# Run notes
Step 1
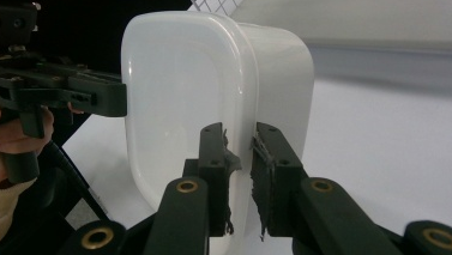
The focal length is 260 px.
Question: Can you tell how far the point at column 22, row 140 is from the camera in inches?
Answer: 8.2

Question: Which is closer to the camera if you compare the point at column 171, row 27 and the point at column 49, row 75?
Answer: point at column 171, row 27

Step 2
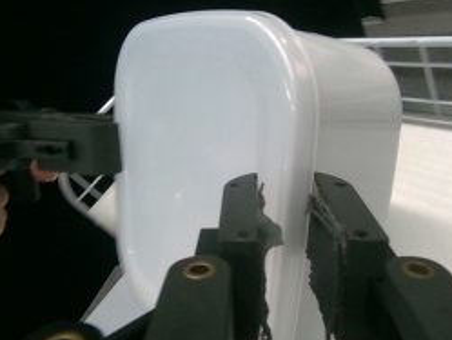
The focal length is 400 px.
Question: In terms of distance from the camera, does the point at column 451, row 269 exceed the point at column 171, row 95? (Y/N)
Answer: Y

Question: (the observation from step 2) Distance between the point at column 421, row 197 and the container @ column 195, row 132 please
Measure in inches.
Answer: 13.2

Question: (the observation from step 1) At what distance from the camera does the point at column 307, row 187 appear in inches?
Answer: 2.7

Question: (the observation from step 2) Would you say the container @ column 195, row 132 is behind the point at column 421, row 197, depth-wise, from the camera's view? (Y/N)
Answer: N

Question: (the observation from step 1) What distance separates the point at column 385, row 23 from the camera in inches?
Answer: 10.6

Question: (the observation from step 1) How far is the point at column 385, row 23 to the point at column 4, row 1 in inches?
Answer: 13.3

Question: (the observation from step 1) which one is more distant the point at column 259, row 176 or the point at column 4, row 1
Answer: point at column 4, row 1

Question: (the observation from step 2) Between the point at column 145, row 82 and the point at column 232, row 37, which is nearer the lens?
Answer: point at column 232, row 37

